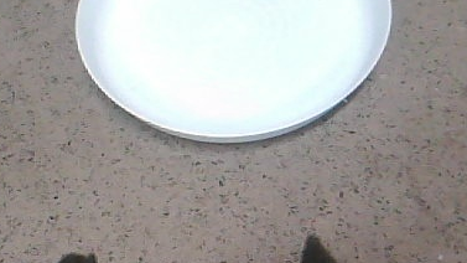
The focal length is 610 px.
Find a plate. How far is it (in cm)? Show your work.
Position in the image: (233, 19)
Endpoints: (76, 22), (389, 22)
Span in pixels = 389 - 76 = 313 px
Physical span ≈ 18.2 cm
Depth = focal length · physical span / span in pixels = 610 · 18.2 / 313 = 35.5 cm
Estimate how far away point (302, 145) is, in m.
0.33
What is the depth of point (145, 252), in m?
0.30
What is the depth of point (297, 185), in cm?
31.4
